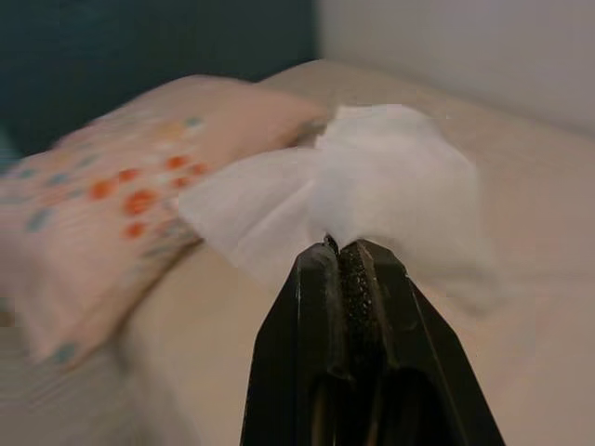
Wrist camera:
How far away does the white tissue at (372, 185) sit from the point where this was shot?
0.108 meters
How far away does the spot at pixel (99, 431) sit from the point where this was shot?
0.804 meters
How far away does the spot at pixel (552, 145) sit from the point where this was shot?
0.773 meters
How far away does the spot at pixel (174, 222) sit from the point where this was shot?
0.552 meters
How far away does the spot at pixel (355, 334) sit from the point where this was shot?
0.067 meters
